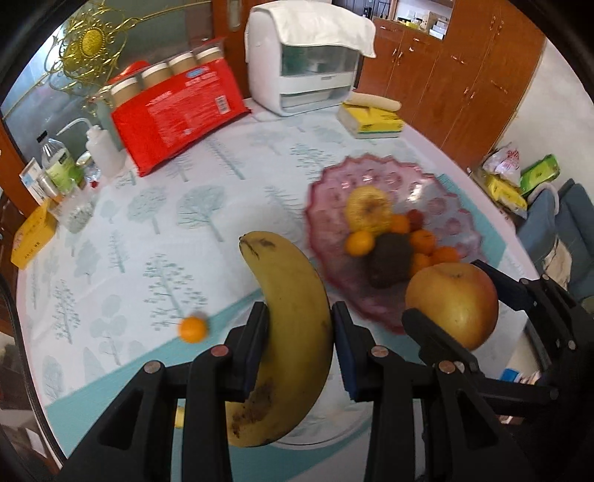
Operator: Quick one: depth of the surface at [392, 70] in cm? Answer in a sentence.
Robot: The surface at [392, 70] has a depth from the camera of 138.8 cm.
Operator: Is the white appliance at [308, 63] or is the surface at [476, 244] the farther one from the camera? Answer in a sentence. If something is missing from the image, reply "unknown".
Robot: Depth comparison of the white appliance at [308, 63] and the surface at [476, 244]: the farther is the white appliance at [308, 63].
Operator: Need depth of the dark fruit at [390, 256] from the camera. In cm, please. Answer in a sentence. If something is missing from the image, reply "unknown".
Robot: From where the picture was taken, the dark fruit at [390, 256] is about 25.9 cm away.
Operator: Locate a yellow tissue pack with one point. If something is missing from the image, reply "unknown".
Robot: [371, 119]
